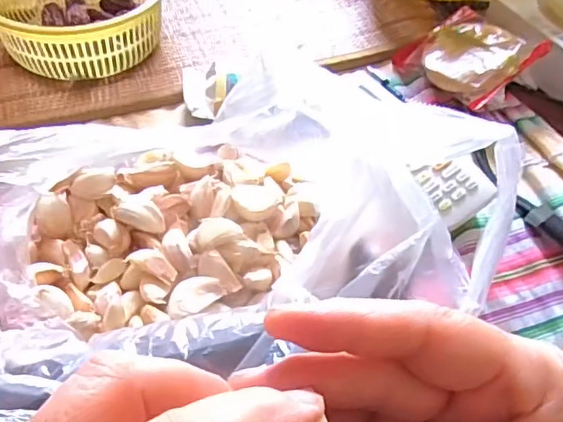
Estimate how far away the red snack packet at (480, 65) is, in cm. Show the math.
Opposite edges: (392, 64), (550, 43)
Actual span ≈ 13.2 cm
Span in the image = √((550 - 392)² + (64 - 43)²) = 159 px
Focal length ≈ 570 px
Depth = focal length · actual span / span in the image = 570 · 13.2 / 159 = 47.3 cm
